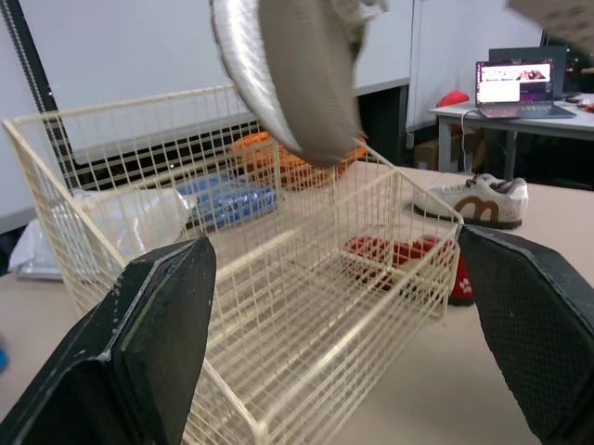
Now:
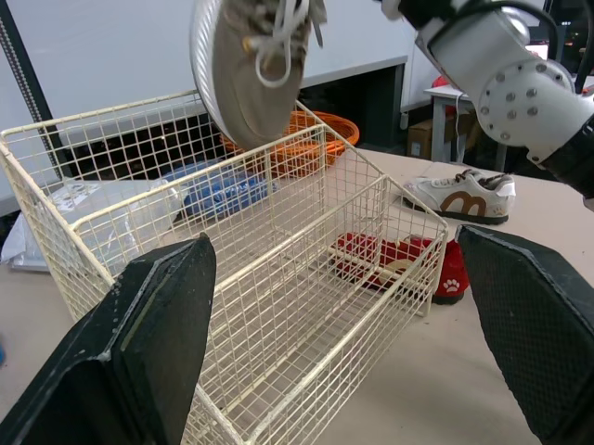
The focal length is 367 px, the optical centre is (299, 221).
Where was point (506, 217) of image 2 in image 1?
[519, 221]
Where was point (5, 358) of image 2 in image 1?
[7, 362]
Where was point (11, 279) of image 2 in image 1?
[18, 287]
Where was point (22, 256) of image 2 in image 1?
[31, 263]
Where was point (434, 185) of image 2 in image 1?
[445, 191]
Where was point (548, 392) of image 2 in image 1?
on the gripper
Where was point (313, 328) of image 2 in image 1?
[325, 329]
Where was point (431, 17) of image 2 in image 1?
moved
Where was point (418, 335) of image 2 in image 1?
[435, 335]
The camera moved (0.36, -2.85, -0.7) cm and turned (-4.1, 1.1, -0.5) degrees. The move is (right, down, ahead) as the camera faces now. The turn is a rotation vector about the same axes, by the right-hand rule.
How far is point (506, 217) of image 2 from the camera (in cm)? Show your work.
Match in image 1: (519, 221)
Lens distortion: small
Without the rotation = (519, 221) rotated by (4.1, -1.1, 0.5) degrees = (510, 197)
Shift in y = 197 - 217 = -20 px
Pixels from centre = 197 - 221 = -24 px
Depth = (focal length × move down - pixels from centre × move ahead) / shift = (367 × (-2.85) - (-24) × (-0.7)) / (-20) = (-1045.95 - 16.8) / (-20) = -1062.75 / (-20) = 53.1 cm
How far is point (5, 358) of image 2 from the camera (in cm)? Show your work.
Match in image 1: (7, 362)
Lens distortion: too large to triangulate
Depth ≈ 36.7 cm
